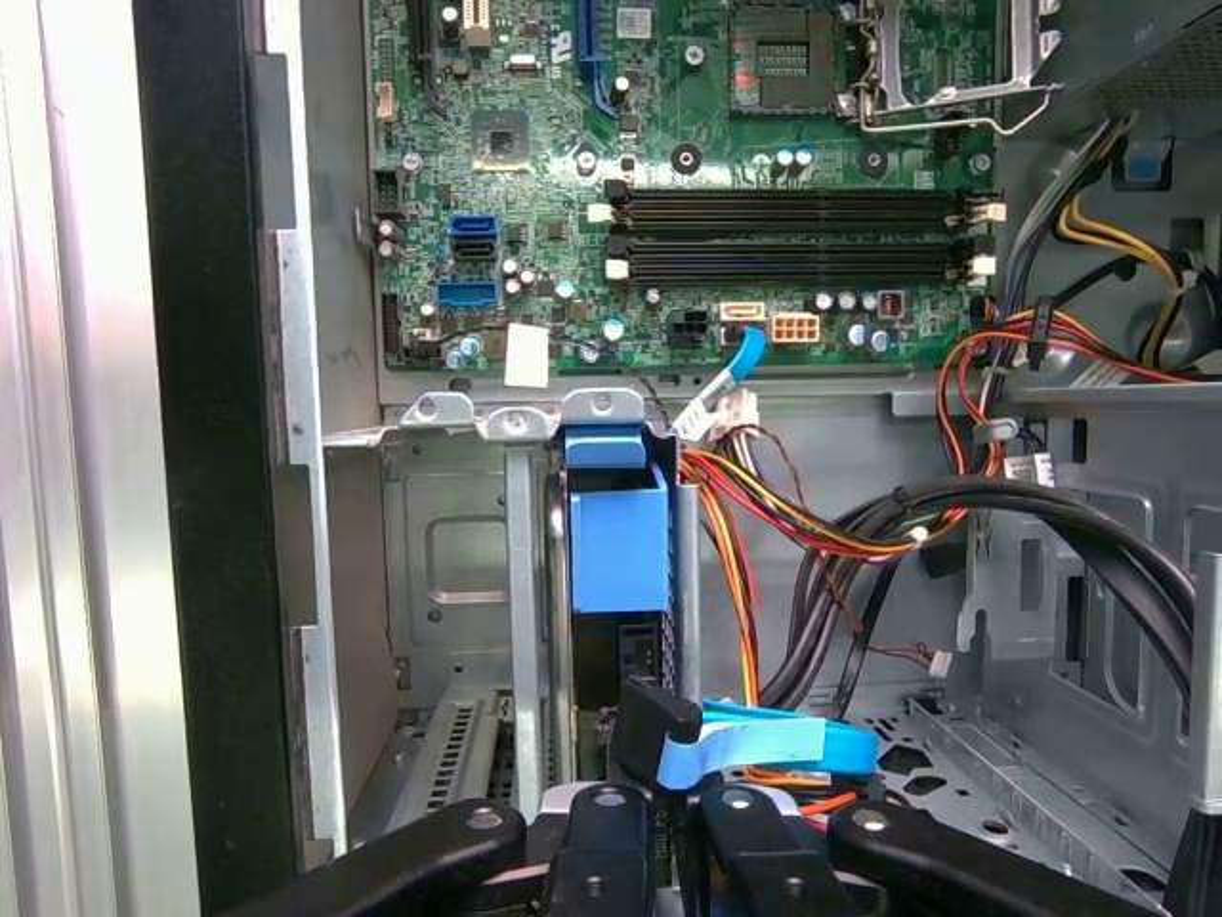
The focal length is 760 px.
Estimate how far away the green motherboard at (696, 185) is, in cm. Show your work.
Real size ≈ 24.4 cm
Endpoints: (373, 185), (990, 185)
Apparent size = 990 − 373 = 617 px
Depth = focal length × real size ÷ apparent size = 760 × 24.4 ÷ 617 = 30.1 cm
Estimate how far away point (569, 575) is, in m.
0.166
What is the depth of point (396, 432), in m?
0.165
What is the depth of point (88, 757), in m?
0.313
